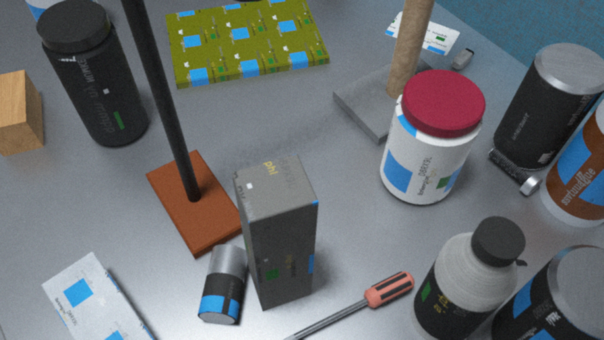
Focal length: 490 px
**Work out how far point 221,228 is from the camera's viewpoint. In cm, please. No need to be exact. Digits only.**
46

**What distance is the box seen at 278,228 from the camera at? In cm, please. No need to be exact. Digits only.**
31

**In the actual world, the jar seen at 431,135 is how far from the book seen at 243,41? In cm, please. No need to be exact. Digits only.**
31

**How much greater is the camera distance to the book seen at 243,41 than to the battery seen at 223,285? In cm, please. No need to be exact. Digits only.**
21

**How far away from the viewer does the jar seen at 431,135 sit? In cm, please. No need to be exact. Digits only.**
41

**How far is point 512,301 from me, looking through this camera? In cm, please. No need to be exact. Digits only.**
38

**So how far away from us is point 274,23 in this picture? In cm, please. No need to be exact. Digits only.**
63

